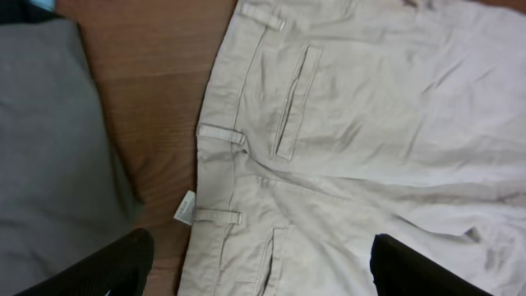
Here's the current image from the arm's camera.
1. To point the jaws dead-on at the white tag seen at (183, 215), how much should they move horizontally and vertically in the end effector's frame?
Go 0.096 meters left and 0.138 meters down.
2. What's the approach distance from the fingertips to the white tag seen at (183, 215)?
I'd say 0.179 meters.
